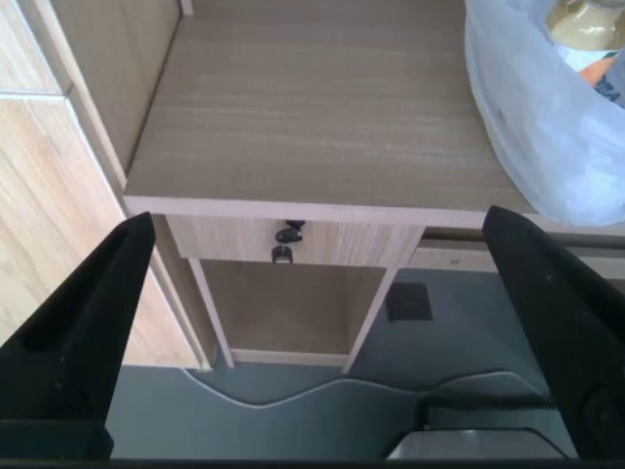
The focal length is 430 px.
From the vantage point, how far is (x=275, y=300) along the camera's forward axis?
98.6 centimetres

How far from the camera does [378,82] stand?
535mm

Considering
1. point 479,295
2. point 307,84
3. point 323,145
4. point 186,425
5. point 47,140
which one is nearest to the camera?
point 47,140

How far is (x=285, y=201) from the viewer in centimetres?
42.0

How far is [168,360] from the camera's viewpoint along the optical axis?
0.868 m

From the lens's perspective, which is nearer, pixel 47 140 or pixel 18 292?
pixel 47 140

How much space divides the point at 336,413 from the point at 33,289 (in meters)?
0.670

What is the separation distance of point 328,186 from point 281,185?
0.046 metres

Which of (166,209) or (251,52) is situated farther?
(251,52)

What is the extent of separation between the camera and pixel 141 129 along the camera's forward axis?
0.469 meters

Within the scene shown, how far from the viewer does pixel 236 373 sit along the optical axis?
1.006 m

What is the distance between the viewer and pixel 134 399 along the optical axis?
37.52 inches

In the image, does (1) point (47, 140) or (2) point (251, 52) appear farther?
(2) point (251, 52)

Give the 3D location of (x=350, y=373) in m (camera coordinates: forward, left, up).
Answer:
(1.028, -0.086, -0.326)

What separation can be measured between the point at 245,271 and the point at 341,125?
24.00 inches

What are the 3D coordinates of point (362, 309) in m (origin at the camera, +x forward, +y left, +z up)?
(0.776, -0.085, -0.133)

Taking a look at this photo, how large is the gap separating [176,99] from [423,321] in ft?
2.750

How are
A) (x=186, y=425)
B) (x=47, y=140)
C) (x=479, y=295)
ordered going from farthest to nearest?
(x=479, y=295) > (x=186, y=425) > (x=47, y=140)

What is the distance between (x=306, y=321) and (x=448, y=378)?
36.6cm

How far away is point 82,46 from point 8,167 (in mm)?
149

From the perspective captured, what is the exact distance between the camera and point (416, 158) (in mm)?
467

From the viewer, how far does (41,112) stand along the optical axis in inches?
13.39

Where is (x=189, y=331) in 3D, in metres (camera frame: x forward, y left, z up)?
(0.767, 0.223, -0.175)
